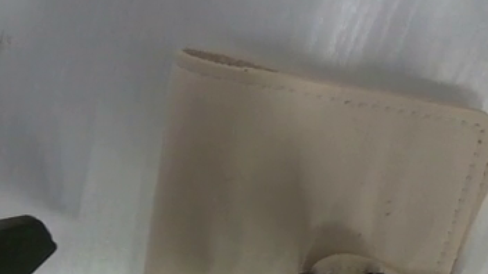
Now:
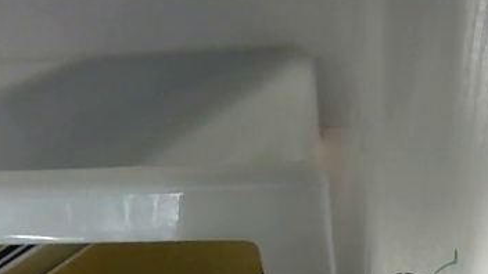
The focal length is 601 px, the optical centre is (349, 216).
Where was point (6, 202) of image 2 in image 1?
out of view
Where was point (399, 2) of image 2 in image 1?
out of view
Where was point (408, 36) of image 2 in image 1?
out of view
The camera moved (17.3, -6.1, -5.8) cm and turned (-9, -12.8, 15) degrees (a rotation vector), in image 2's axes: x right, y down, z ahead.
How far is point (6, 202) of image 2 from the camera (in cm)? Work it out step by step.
Same point in image 1: out of view, so can't triangulate
Depth ≈ 8.4 cm
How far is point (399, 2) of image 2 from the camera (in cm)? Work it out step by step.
Same point in image 1: out of view, so can't triangulate
Depth ≈ 14.0 cm
